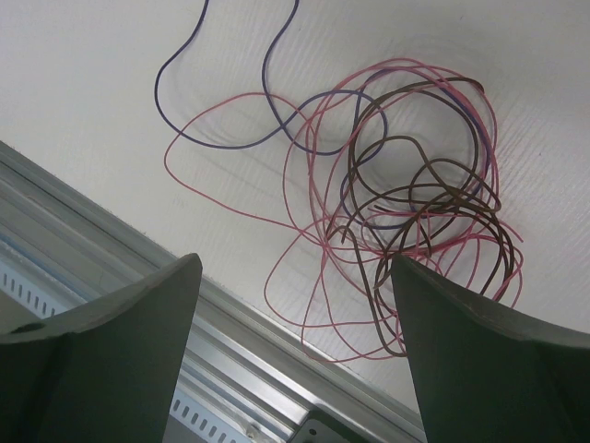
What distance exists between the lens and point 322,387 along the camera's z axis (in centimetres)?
29.3

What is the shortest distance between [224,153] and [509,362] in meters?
0.224

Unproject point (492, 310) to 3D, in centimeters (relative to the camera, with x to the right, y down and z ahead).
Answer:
(4.9, 2.1, 8.8)

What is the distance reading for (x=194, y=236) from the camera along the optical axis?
0.941 feet

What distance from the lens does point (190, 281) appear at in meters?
0.138

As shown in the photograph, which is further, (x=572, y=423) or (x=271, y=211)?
(x=271, y=211)

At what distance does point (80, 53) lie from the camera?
27.3 cm

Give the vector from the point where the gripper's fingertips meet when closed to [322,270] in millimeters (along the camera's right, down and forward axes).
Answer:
(20, 14, 108)

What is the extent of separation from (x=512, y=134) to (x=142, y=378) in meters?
0.209

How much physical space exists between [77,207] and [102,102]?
0.102m

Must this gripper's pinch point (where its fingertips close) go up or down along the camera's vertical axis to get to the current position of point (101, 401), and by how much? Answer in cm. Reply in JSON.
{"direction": "down", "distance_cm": 2.0}

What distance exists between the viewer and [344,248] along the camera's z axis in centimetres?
23.5

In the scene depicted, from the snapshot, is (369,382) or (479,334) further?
(369,382)

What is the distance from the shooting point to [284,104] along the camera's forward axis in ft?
0.762

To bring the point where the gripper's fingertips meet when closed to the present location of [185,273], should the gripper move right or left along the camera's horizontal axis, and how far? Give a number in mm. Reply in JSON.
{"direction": "left", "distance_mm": 40}

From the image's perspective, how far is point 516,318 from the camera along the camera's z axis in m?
0.083

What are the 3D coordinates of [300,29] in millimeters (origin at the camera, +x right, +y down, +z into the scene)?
(3, -119, 216)

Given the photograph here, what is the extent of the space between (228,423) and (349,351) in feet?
0.493

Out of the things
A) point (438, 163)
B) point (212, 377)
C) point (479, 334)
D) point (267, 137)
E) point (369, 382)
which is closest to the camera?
point (479, 334)

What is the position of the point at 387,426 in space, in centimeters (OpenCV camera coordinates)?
(7.4, 16.1, 28.7)

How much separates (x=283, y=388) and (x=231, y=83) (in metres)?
0.242

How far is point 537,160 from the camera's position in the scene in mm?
194

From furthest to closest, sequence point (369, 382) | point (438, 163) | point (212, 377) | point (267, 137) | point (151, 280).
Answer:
point (212, 377) → point (369, 382) → point (267, 137) → point (438, 163) → point (151, 280)

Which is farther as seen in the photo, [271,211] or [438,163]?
[271,211]

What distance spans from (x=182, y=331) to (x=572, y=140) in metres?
0.212

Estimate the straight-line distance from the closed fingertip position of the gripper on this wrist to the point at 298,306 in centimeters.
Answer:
13.2

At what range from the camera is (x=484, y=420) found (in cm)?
7.7
